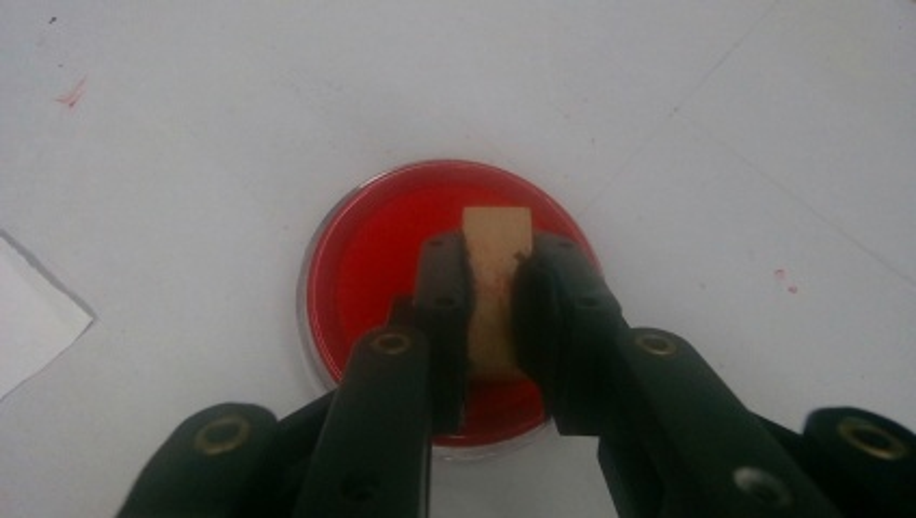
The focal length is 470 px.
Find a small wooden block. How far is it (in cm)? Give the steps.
Pixel: (497, 225)
Edge pixels: (497, 208), (497, 378)
Size in the image = 378 - 208 = 170 px
Physical size ~ 3.4 cm
Depth = focal length * physical size / size in the image = 470 * 3.4 / 170 = 9.4 cm
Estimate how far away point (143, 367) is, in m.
0.115
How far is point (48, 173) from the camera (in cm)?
13.1
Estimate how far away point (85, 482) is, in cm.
10.5
